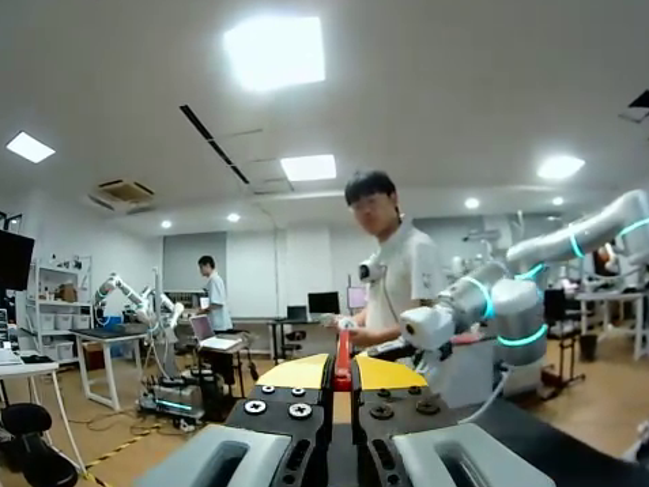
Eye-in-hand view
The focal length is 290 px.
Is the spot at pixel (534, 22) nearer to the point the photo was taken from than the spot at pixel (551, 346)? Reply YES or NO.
YES
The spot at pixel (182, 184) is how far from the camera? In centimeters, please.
336 centimetres
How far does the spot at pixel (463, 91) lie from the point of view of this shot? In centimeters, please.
193 centimetres
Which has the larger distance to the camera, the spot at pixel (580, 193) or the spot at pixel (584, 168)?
The spot at pixel (580, 193)
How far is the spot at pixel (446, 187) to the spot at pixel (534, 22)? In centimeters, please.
299 centimetres
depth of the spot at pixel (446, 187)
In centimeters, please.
395 centimetres
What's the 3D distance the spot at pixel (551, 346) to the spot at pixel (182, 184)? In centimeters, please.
565 centimetres
